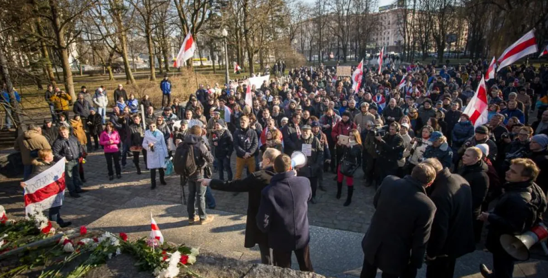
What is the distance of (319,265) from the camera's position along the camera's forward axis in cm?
435

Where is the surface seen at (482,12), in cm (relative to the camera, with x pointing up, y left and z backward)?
(1342, -2211, -3392)

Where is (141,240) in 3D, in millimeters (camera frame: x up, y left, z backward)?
(-1064, 1393, -3360)

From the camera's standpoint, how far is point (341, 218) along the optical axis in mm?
6129

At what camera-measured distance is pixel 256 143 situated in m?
7.39

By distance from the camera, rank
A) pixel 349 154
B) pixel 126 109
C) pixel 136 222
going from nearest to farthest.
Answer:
pixel 136 222 → pixel 349 154 → pixel 126 109

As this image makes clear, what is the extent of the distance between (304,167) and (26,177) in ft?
20.0

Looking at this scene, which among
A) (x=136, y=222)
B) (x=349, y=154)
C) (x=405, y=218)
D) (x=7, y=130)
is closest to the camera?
(x=405, y=218)

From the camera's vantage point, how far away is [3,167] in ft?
28.2

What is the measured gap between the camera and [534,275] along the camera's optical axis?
162 inches

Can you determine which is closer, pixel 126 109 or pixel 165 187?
pixel 165 187

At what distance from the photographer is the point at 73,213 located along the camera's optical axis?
6.65 metres

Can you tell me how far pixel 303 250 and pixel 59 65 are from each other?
26.9ft

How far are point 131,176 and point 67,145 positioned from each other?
195cm

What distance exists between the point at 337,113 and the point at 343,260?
6.25 meters

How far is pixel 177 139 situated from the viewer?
7.62 metres

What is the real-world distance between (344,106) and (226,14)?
25.8 metres

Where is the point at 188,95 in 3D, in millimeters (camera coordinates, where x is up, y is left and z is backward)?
(2561, 4980, -18705)

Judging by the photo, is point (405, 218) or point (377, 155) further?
point (377, 155)

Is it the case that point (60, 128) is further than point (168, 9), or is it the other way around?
point (168, 9)

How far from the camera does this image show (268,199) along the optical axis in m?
3.41

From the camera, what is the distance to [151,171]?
25.2 ft

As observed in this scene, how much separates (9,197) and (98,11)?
1315 centimetres
